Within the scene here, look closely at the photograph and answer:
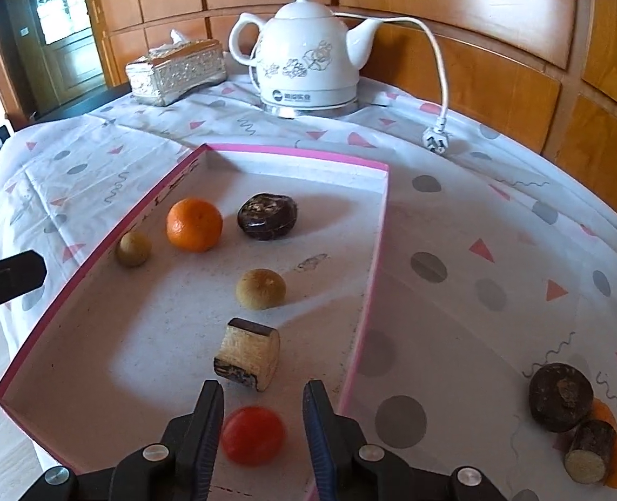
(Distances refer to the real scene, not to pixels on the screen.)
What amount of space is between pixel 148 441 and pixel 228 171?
261 mm

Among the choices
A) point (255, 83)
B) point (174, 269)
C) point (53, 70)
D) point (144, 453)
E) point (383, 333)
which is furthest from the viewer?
point (53, 70)

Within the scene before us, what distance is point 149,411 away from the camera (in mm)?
150

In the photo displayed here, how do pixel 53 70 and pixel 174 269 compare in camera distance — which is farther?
pixel 53 70

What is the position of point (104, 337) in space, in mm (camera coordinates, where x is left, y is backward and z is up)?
(133, -182, -54)

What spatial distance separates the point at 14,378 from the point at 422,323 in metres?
0.263

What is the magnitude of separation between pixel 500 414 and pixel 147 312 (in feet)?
0.775

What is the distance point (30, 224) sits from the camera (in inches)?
11.18

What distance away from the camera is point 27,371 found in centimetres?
14.1

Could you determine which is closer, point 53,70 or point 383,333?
point 383,333

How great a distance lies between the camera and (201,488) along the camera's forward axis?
6.2 cm

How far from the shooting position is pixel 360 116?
0.447 metres

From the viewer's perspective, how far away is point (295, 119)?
43.8 centimetres

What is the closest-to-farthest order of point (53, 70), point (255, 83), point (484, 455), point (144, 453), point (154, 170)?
1. point (144, 453)
2. point (484, 455)
3. point (154, 170)
4. point (255, 83)
5. point (53, 70)

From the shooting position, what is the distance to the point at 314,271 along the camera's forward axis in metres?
0.227

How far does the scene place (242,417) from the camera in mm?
133

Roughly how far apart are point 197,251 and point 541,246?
0.317 metres

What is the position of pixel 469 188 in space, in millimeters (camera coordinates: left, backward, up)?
(-166, -311, 68)

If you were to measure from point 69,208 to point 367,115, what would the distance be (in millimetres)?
406

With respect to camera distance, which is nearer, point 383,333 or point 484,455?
point 484,455

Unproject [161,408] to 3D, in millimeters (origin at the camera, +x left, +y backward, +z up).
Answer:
(78, -152, -84)

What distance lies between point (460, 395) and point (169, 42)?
107.4cm

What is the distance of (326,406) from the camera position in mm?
94
